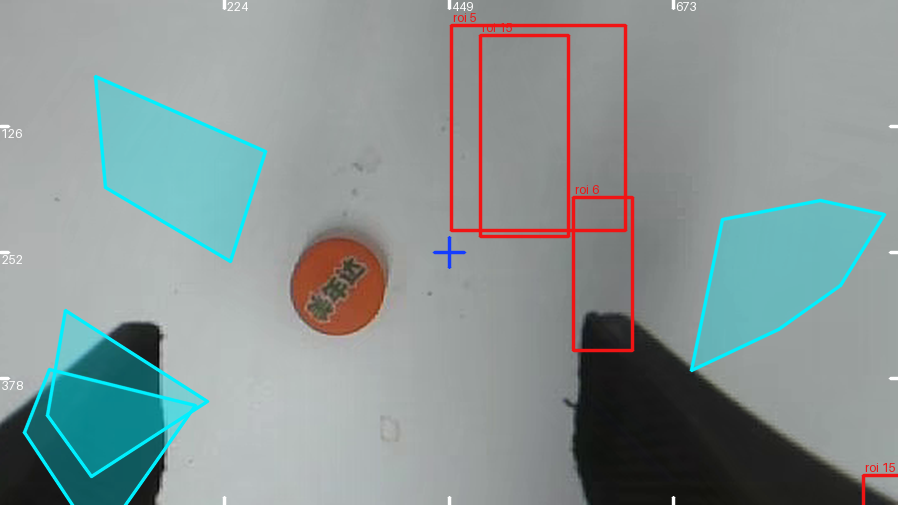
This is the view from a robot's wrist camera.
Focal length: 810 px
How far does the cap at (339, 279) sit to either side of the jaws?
Left by 0.9 cm.
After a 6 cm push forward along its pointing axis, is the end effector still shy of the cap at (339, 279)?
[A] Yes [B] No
A
